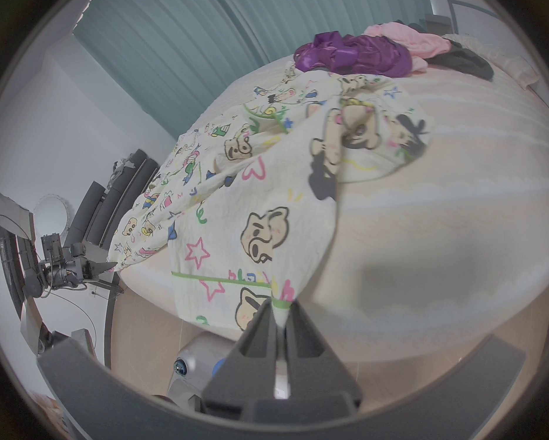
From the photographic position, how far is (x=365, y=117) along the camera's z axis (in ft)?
0.281

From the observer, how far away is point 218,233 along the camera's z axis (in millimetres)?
115

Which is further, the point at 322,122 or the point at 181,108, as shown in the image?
the point at 181,108

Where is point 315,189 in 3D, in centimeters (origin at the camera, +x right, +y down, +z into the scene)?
(2.5, -1.9, 9.1)

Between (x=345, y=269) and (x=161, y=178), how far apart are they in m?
0.433

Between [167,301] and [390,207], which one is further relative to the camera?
[167,301]

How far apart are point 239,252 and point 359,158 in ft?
0.361

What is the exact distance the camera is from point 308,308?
3.15 inches

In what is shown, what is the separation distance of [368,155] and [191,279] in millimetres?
168

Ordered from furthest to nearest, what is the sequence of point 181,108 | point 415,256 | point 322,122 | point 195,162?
1. point 181,108
2. point 195,162
3. point 322,122
4. point 415,256

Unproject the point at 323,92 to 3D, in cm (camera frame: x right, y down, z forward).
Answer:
(6.4, -17.0, 16.0)

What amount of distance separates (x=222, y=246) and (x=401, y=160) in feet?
0.468

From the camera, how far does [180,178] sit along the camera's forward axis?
0.247 metres

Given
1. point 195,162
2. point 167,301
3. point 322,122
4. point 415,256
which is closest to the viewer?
point 415,256

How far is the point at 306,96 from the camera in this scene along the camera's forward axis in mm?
173

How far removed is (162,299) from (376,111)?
26.7cm

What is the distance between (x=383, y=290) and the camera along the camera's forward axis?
0.219ft

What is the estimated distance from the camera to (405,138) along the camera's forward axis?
0.247 feet

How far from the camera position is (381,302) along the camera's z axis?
0.212ft

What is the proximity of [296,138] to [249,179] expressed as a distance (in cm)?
4.2

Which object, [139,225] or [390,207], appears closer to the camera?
[390,207]

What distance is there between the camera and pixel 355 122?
0.089 m

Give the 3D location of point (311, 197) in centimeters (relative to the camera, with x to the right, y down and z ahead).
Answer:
(2.3, -1.4, 9.2)
